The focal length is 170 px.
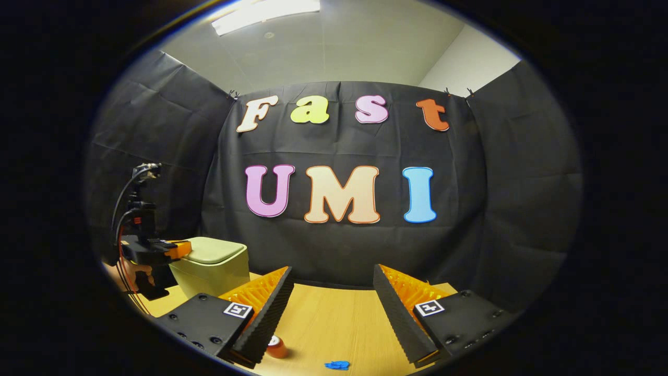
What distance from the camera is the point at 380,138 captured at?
82.4 centimetres

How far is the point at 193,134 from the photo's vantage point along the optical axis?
725 millimetres

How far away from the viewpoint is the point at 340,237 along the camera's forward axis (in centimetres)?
79.5

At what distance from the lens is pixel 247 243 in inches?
33.87

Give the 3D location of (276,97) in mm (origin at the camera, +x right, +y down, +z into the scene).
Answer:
(-366, -855, 954)

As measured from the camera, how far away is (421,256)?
2.349ft

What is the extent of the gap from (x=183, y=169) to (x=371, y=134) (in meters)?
1.10

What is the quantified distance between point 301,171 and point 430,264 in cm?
86.2

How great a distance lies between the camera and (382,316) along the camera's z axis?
45.7 cm

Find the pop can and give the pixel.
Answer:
[276,347]

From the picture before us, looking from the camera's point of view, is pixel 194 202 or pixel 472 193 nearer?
pixel 472 193

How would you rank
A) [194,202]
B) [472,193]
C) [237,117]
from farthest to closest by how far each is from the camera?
[237,117], [194,202], [472,193]

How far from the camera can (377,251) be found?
29.82 inches

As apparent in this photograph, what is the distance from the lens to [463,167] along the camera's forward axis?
699mm

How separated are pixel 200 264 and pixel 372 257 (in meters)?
0.70

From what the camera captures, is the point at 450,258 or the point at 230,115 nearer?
the point at 450,258

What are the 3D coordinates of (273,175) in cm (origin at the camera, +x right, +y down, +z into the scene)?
(-29.7, -18.0, 88.5)

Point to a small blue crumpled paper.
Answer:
[336, 364]

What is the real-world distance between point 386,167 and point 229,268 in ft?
2.60
